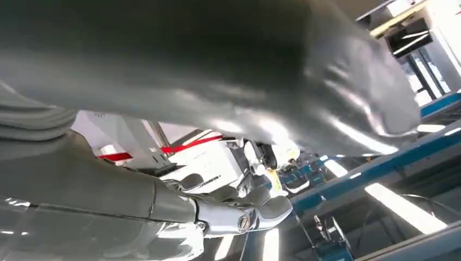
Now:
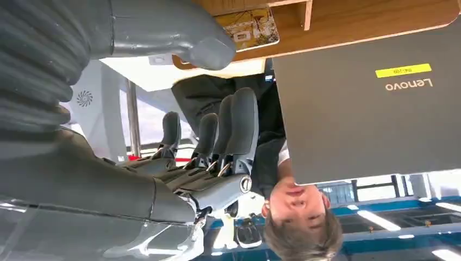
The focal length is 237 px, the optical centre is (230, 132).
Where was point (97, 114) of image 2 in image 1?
[116, 117]
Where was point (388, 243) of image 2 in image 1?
[437, 143]
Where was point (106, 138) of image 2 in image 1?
[132, 135]
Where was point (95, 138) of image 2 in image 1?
[123, 138]
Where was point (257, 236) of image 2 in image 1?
[303, 179]
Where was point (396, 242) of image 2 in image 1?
[443, 140]
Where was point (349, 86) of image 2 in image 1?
out of view
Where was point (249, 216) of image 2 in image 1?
[289, 163]
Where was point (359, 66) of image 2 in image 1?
out of view
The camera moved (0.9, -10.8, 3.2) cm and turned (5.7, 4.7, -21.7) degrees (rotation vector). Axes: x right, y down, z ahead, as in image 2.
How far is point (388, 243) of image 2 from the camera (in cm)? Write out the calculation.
Match in image 1: (437, 143)
Lens distortion: small
Corrected for the turn = (437, 143) rotated by (-5.7, -4.7, 21.7) degrees = (388, 235)
Disparity in y = 235 − 243 = -8 px, too small to triangulate
Depth by eye ≈ 362.5 cm
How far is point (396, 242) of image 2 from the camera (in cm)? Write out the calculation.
Match in image 1: (443, 140)
Lens distortion: small
Corrected for the turn = (443, 140) rotated by (-5.7, -4.7, 21.7) degrees = (394, 234)
Disparity in y = 234 − 242 = -8 px, too small to triangulate
Depth by eye ≈ 362.8 cm
